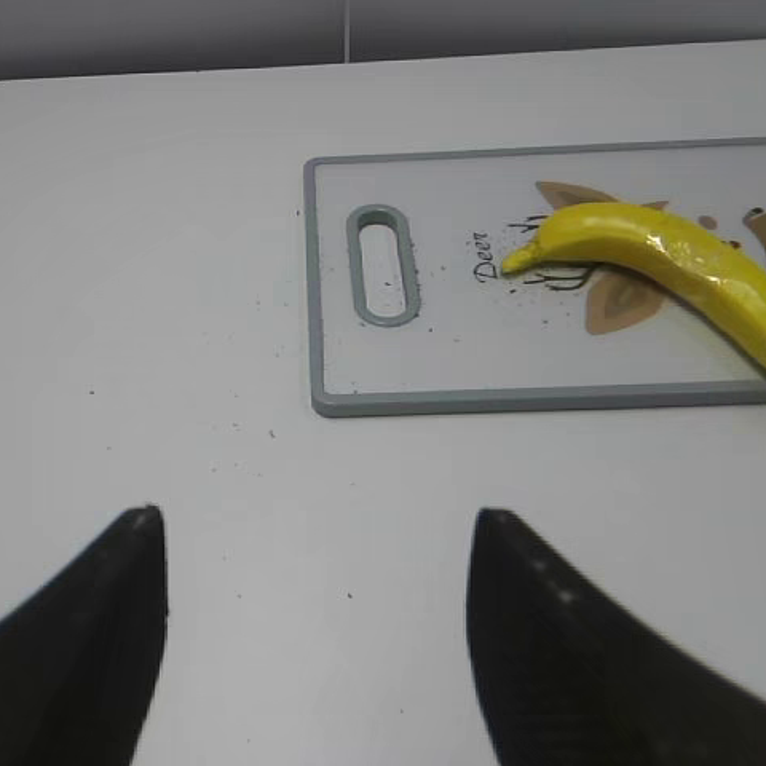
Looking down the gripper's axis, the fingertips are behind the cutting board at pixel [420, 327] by 332 mm.
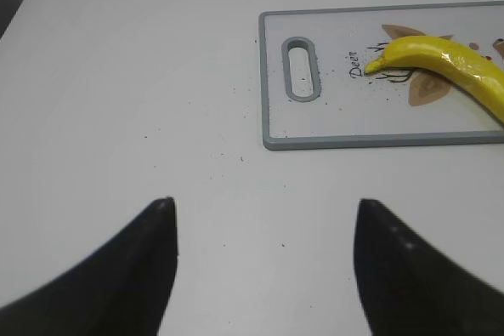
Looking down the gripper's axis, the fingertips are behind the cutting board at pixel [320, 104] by 329 mm.
